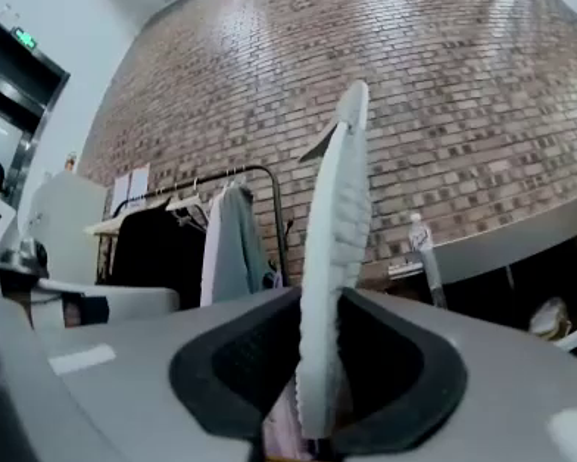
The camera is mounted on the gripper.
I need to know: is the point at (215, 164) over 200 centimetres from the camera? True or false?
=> false
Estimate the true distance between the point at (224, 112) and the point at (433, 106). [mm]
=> The direct distance between the point at (224, 112) and the point at (433, 106) works out to 1247 millimetres.
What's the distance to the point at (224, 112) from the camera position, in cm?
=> In camera coordinates, the point at (224, 112) has a depth of 129.1 centimetres.
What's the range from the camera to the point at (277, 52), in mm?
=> The point at (277, 52) has a depth from the camera of 1251 millimetres.
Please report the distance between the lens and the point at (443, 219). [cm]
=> The distance from the camera to the point at (443, 219) is 78.0 centimetres.
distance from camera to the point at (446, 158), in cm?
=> The point at (446, 158) appears at a camera distance of 79.5 centimetres.
